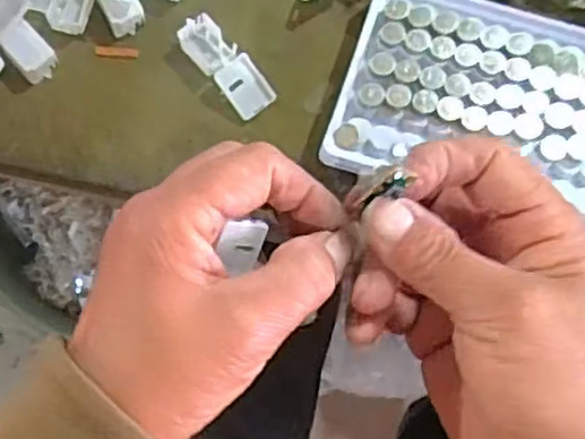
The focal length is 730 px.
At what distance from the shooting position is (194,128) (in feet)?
1.168

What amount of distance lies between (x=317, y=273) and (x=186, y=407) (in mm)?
62

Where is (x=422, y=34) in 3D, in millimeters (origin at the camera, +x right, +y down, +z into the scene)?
(56, -83, 358)

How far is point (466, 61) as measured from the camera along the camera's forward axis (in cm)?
35.6

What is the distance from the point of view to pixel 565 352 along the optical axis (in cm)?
23.6

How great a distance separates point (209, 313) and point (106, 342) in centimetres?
3.4

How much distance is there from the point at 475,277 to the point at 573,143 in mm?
132

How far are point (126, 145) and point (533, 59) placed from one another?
19.0 centimetres

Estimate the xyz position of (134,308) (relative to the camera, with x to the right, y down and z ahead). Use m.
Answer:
(-0.051, 0.028, 0.226)

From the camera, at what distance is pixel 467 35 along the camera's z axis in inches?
14.13

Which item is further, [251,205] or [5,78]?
[5,78]

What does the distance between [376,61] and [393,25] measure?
1.9 cm

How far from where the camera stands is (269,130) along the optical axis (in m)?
0.362

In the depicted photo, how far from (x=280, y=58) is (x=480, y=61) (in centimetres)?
9.1

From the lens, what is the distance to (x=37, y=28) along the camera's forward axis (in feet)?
1.180

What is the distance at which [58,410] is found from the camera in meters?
0.216

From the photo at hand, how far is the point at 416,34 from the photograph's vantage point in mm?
358

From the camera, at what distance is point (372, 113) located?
0.355 metres

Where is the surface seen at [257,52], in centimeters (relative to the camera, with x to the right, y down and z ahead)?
(-1.9, -8.0, 36.8)

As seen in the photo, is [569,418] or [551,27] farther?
[551,27]
